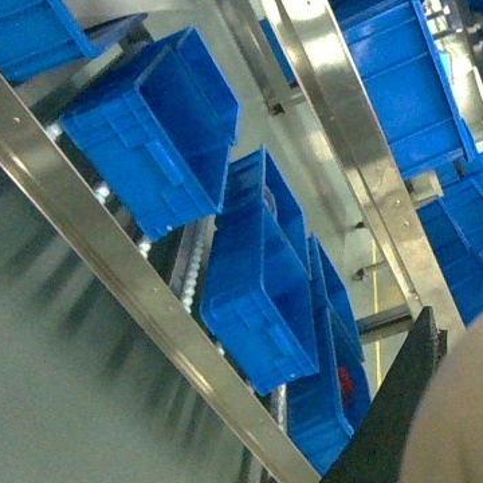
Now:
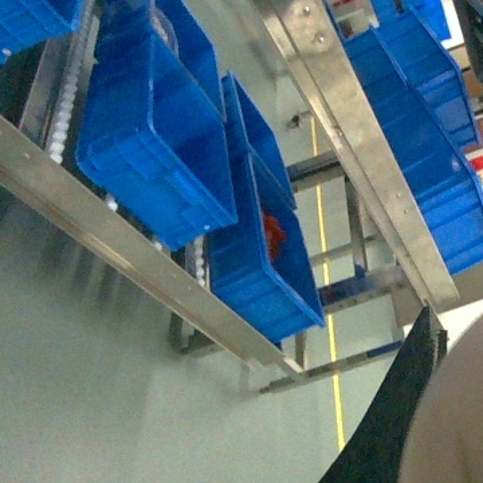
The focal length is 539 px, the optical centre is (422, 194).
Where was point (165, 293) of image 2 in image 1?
[250, 435]
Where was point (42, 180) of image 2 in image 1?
[175, 328]
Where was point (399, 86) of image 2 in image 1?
[463, 252]
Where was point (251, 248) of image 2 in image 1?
[327, 397]
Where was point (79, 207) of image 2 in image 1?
[198, 352]
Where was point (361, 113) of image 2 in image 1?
[434, 281]
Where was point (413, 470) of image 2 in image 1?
on the gripper
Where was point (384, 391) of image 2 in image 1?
on the gripper
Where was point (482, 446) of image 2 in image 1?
on the gripper
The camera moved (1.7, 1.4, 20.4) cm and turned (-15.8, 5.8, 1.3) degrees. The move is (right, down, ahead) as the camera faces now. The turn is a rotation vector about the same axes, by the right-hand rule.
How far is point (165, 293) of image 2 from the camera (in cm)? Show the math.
In image 1: (250, 435)
Lens distortion: small
Without the rotation = (250, 435) rotated by (15.8, -5.8, -1.3) degrees = (208, 282)
Disparity in x = 208 - 165 = 43 px
Pixels from centre = 208 - 422 = -214 px
Depth = (focal length * move right - pixels from centre * move ahead) / disparity = (539 * 1.7 - (-214) * 20.4) / 43 = (916.3 - (-4365.6)) / 43 = 5281.9 / 43 = 122.8 cm
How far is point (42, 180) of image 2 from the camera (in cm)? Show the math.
In image 1: (175, 328)
Lens distortion: too large to triangulate
Estimated depth ≈ 95.6 cm
